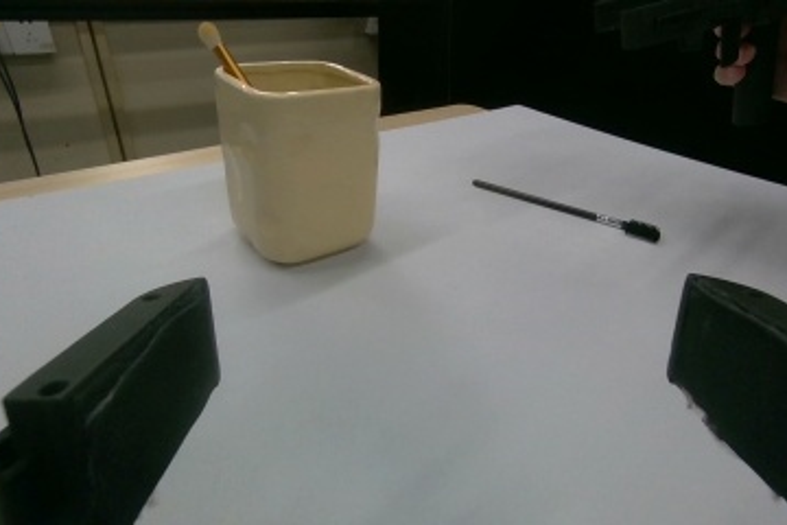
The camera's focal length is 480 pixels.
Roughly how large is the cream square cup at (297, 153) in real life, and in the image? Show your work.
Real size ≈ 13.6 cm
Edge pixels: (297, 62), (297, 261)
Apparent size = 261 − 62 = 199 px
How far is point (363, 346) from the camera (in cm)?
25.1
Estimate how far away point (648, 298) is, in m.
0.306
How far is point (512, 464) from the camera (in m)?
0.198
